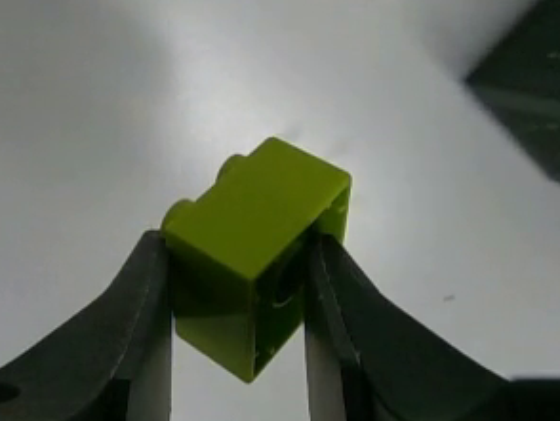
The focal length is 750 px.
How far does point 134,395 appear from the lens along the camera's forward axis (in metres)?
0.08

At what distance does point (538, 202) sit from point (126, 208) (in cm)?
21.2

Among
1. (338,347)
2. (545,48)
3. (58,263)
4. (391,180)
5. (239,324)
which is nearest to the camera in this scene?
(338,347)

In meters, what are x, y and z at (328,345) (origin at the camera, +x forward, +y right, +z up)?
(0.095, 0.006, -0.017)

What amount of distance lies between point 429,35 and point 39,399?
323mm

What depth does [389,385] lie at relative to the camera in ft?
0.25

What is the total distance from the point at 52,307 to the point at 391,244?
0.17 meters

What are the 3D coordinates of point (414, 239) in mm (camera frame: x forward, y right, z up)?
(387, 68, -14)

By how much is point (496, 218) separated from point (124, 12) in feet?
0.70

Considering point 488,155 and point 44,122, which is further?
point 488,155

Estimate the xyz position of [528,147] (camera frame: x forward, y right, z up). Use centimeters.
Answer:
(38.1, 12.5, 3.2)

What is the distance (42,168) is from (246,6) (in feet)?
0.39

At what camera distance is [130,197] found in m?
0.35

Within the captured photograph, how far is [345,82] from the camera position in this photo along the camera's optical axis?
35.8 cm

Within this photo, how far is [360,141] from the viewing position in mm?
367

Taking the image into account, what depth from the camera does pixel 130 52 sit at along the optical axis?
0.33 m

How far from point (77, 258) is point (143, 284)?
25.1cm

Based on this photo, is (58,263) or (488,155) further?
(488,155)

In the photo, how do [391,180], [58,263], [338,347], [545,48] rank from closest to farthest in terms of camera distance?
1. [338,347]
2. [545,48]
3. [58,263]
4. [391,180]

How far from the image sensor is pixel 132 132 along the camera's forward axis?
1.121 feet

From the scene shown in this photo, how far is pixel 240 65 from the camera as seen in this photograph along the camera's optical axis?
0.34 metres

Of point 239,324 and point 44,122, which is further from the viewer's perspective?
point 44,122

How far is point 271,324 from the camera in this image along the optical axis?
138 mm
